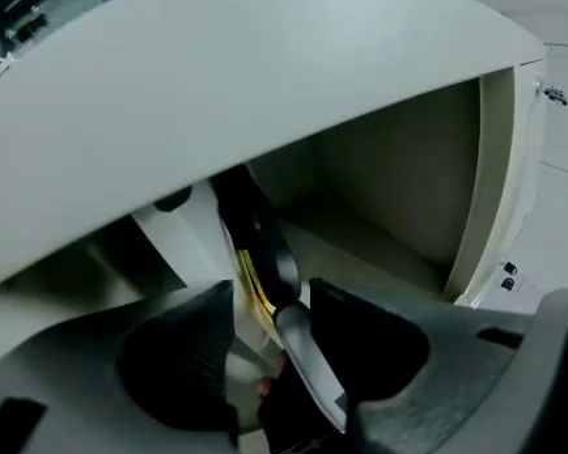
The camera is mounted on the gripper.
> Checking: how far is the surface at (384, 145) from my camera right now? (in mm)
250 millimetres
> Is it the surface at (394, 289) or the surface at (185, 272) that's closer to the camera?
The surface at (185, 272)
> Please verify whether the lens is less than 300 millimetres from the surface at (441, 138).
Yep
> For this image, determine the depth of the surface at (354, 140). (in mm)
305 millimetres
> What is the distance between the camera and the surface at (355, 229)? (in mm)
381 millimetres
> How far away does the surface at (350, 207) sit from the point where this was shot? (in mm)
432 millimetres
> Find the distance between the surface at (350, 207) and the surface at (394, 289). (in mm)
215 millimetres
